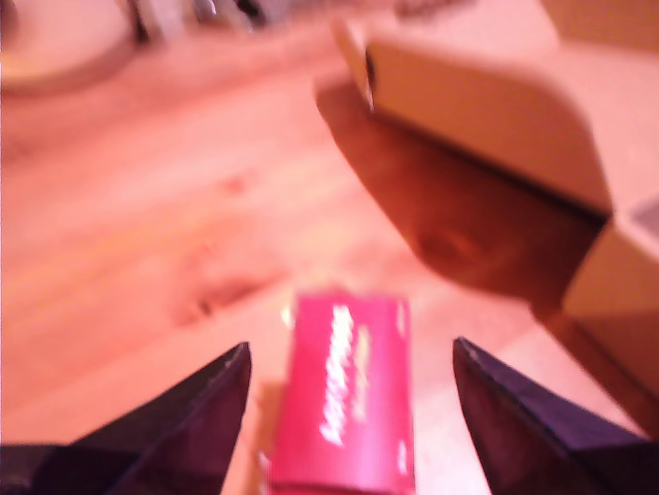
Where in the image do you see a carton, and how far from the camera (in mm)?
(344,396), 137 millimeters
